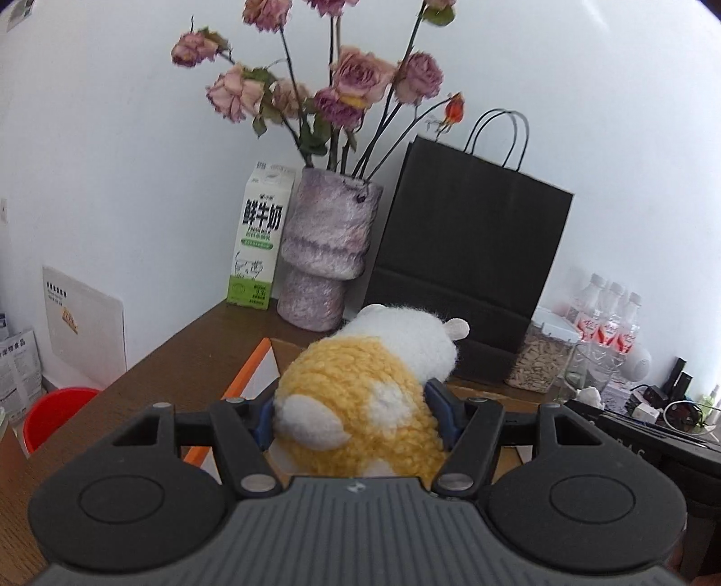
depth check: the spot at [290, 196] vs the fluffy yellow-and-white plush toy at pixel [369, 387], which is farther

the spot at [290, 196]

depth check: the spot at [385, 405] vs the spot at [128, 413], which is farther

the spot at [128, 413]

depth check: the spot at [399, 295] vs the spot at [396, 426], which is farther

the spot at [399, 295]

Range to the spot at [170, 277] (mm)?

667 mm

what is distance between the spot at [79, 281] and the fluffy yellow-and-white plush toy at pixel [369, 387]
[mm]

993 mm

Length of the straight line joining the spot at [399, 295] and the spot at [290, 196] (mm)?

229 mm

